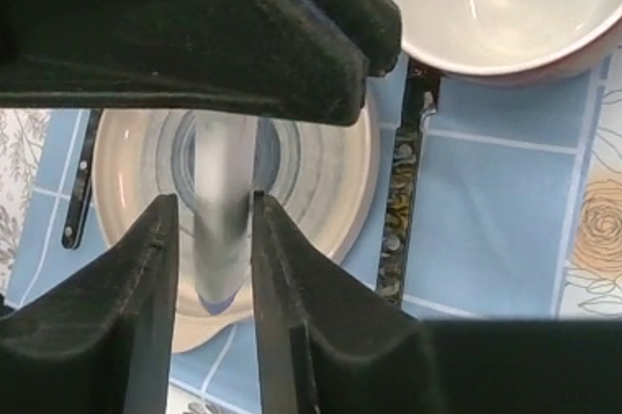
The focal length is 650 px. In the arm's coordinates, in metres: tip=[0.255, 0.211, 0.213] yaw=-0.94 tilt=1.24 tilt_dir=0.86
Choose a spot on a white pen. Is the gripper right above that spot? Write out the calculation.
White pen: at (226, 138)
Spot straight below the gripper: (215, 207)
Offset right in the image: about 0.012 m
Offset up in the image: about 0.012 m
Image right, in the arm's axes = (cos(yaw), sin(yaw)) = (cos(-0.94), sin(-0.94)) = (0.590, -0.808)
Image up, in the arm's axes = (-sin(yaw), cos(yaw)) = (0.808, 0.590)
Move = offset right * image right + offset up * image up = 0.012 * (0.590, -0.808) + 0.012 * (0.808, 0.590) = (0.017, -0.003) m
Target = tip + move = (0.255, 0.211) + (0.017, -0.003) = (0.272, 0.208) m
Distance to move = sqrt(0.017^2 + (-0.003)^2) = 0.017 m
Lined up (within 0.02 m)? 0.017 < 0.02, so yes
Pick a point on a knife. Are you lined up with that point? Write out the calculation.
Knife: at (81, 187)
Spot straight below the gripper: (215, 207)
Offset right in the image: about -0.235 m
Offset up in the image: about 0.063 m
Image right, in the arm's axes = (cos(yaw), sin(yaw)) = (cos(-0.94), sin(-0.94)) = (0.590, -0.808)
Image up, in the arm's axes = (-sin(yaw), cos(yaw)) = (0.808, 0.590)
Move = offset right * image right + offset up * image up = -0.235 * (0.590, -0.808) + 0.063 * (0.808, 0.590) = (-0.088, 0.227) m
Target = tip + move = (0.255, 0.211) + (-0.088, 0.227) = (0.167, 0.438) m
Distance to move = sqrt((-0.088)^2 + 0.227^2) = 0.243 m
Lined up (within 0.02 m)? 0.243 >= 0.02, so no
